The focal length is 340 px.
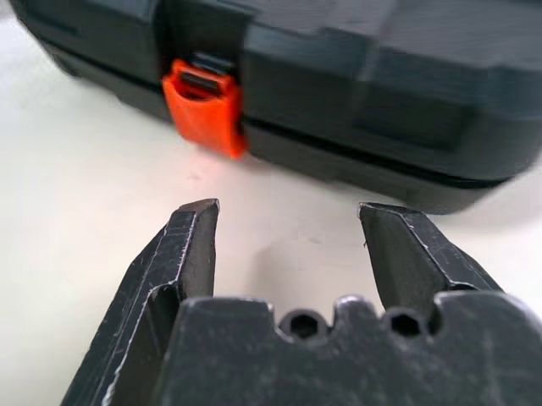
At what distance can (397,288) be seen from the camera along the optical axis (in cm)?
8.1

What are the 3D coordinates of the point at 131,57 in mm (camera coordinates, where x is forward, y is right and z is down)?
(126, -51, -53)

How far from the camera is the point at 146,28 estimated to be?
0.366 feet

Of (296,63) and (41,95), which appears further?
(41,95)

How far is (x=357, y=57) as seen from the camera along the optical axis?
0.089m

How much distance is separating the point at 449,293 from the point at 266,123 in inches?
3.20

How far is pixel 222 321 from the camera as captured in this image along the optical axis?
54 mm

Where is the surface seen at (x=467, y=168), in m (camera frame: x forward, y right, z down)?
(0.097, 0.059, -0.009)

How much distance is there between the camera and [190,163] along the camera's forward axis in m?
0.144

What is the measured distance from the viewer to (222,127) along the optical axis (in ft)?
0.402

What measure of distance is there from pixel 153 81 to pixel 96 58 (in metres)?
0.031

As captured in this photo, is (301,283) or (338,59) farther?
(301,283)

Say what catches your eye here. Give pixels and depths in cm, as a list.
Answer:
- orange latch (202,100): 12.1 cm

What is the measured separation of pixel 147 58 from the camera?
0.123 metres

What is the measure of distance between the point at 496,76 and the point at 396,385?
0.078m

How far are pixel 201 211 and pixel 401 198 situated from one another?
0.078 m

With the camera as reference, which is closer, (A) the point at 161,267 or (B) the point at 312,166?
(A) the point at 161,267

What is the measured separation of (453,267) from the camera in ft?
0.212
